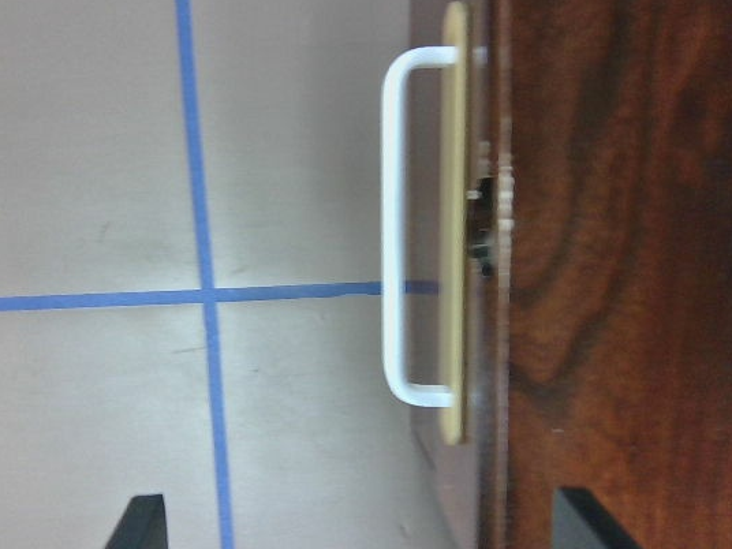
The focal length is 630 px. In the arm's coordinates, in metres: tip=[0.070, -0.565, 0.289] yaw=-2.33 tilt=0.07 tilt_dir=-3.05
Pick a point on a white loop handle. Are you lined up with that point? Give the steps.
White loop handle: at (433, 56)
Going straight down, the gripper lands at: (300, 295)
Gap right in the picture ~ 0.065 m
Gap up in the picture ~ 0.145 m
Picture right, in the arm's axes = (cos(yaw), sin(yaw)) = (cos(-2.33), sin(-2.33)) = (-0.688, -0.725)
Picture up, in the arm's axes = (-sin(yaw), cos(yaw)) = (0.725, -0.688)
Move = gap right * picture right + gap up * picture up = 0.065 * (-0.688, -0.725) + 0.145 * (0.725, -0.688) = (0.060, -0.147) m
New position = tip + move = (0.070, -0.565) + (0.060, -0.147) = (0.130, -0.712) m
Length of the move = sqrt(0.060**2 + (-0.147)**2) = 0.159 m
Lined up (within 0.02 m)? 0.159 >= 0.02, so no
